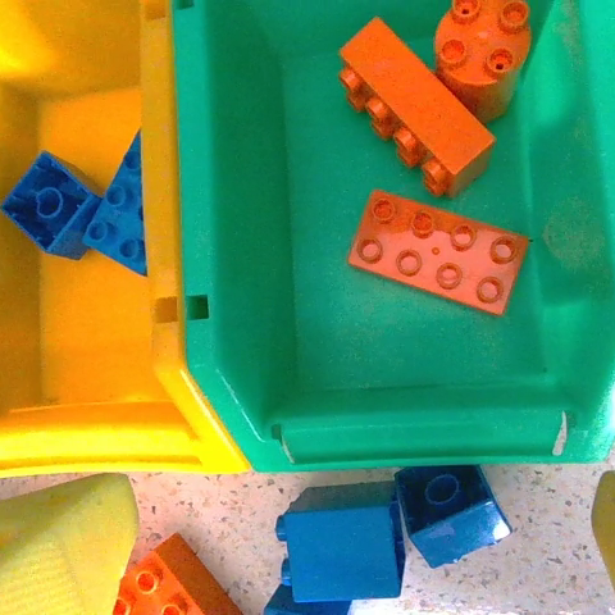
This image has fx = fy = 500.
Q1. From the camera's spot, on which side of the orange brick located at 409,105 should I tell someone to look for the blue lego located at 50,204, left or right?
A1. left

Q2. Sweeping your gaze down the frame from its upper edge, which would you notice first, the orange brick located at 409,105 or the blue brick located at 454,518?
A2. the orange brick

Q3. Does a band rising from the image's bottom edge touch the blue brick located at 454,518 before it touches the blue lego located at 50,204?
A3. yes

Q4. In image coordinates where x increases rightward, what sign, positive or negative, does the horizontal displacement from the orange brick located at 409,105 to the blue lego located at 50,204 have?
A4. negative

